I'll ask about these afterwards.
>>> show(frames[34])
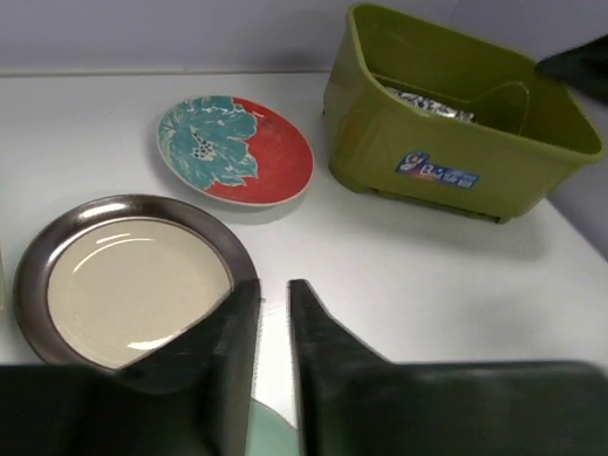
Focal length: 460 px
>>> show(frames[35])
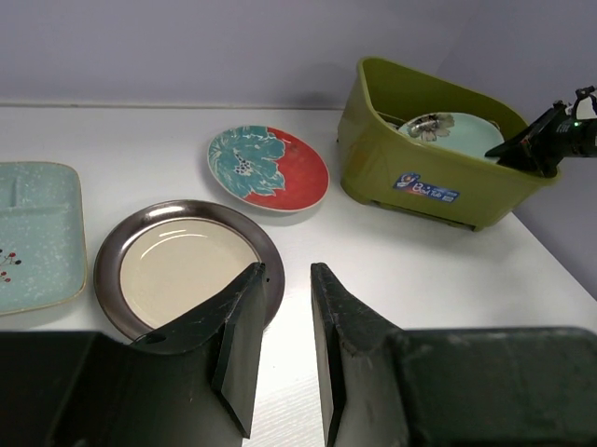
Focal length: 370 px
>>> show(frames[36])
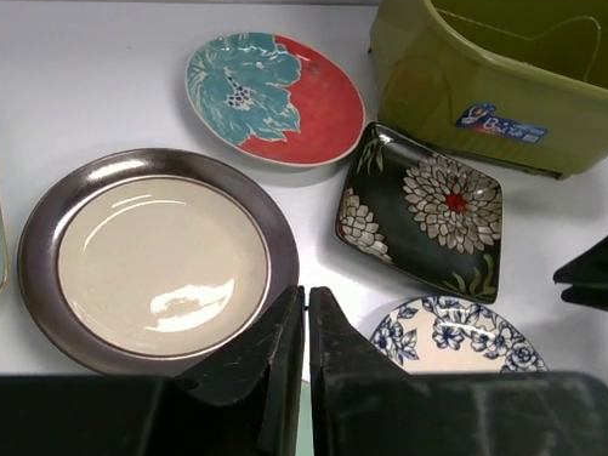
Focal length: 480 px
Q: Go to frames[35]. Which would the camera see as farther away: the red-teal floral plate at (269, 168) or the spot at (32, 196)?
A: The red-teal floral plate at (269, 168)
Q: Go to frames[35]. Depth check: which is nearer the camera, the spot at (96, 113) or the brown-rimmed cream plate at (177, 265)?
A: The brown-rimmed cream plate at (177, 265)
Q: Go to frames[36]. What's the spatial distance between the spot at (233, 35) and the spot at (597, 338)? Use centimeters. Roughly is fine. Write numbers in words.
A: Fifty-six centimetres
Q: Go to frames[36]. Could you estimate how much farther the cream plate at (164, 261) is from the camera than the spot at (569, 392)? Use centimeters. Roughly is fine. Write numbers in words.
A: Thirty-nine centimetres
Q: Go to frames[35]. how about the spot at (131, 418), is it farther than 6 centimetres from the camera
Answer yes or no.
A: No
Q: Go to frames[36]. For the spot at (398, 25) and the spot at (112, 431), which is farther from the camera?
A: The spot at (398, 25)
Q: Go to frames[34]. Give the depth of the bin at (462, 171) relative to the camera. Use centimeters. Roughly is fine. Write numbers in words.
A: Sixty-three centimetres
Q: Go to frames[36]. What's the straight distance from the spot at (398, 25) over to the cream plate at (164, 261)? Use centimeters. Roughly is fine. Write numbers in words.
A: Thirty-nine centimetres
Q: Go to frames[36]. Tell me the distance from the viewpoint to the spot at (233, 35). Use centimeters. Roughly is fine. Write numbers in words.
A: Fifty-eight centimetres
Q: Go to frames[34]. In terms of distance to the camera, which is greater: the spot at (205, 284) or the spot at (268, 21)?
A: The spot at (268, 21)
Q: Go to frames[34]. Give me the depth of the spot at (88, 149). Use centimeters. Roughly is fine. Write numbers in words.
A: Fifty-five centimetres
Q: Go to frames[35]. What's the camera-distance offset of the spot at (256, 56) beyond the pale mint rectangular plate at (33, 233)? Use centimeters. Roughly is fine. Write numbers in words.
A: Twenty-eight centimetres
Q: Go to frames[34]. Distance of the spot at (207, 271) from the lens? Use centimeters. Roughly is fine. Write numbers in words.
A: Forty-nine centimetres
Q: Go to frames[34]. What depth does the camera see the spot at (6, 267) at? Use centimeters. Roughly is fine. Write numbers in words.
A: Forty-two centimetres
